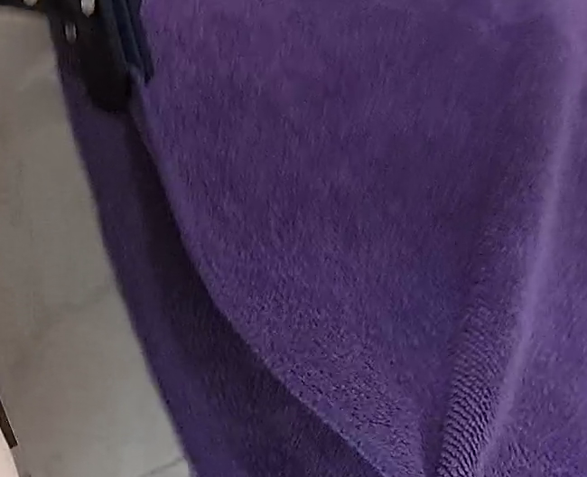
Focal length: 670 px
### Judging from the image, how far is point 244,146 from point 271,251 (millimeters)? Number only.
51

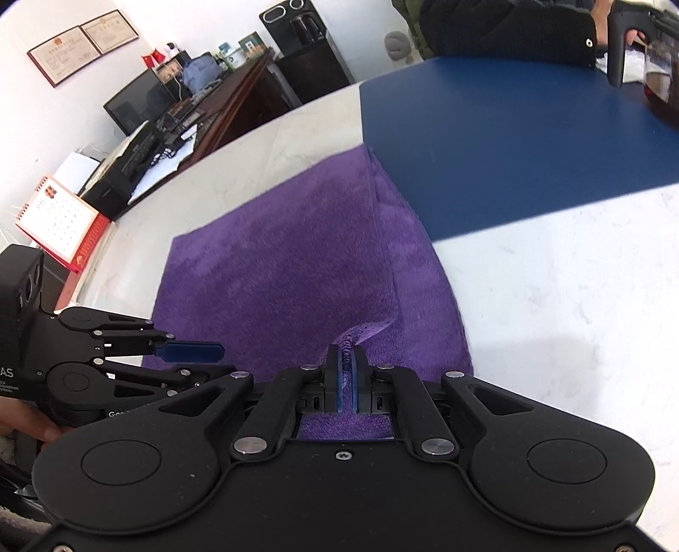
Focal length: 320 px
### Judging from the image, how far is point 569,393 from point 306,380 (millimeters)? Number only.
148

